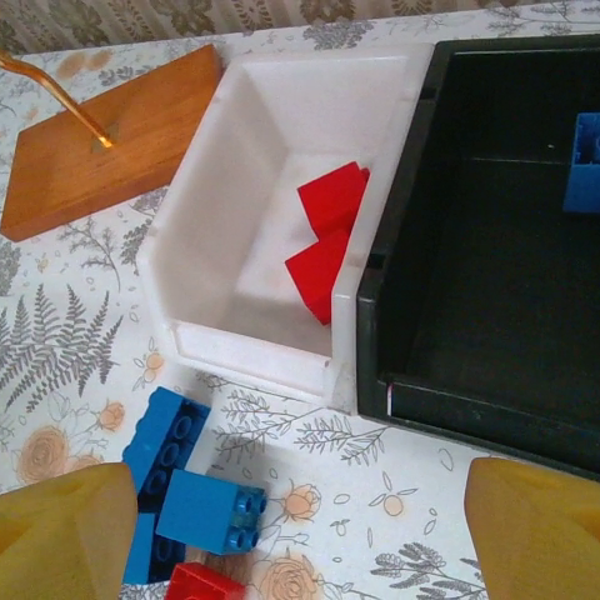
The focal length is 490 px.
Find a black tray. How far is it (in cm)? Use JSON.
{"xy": [491, 419], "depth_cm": 19.7}
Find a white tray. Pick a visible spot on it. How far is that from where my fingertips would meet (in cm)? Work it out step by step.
Where the fingertips would meet: pixel (301, 485), depth ≈ 9.3 cm
White tray: pixel (255, 351), depth ≈ 24.4 cm
Ahead = object depth − fingertip depth = 24.4 − 9.3 = 15.1 cm
Right of the fingertips ≈ -2.1 cm
Down from the fingertips ≈ -1.0 cm
Distance = √(ahead² + right² + down²) = √(15.1² + (-2.1)² + (-1.0)²) = 15.3 cm
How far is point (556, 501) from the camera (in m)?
0.071
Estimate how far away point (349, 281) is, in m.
0.204
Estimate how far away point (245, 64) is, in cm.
28.5
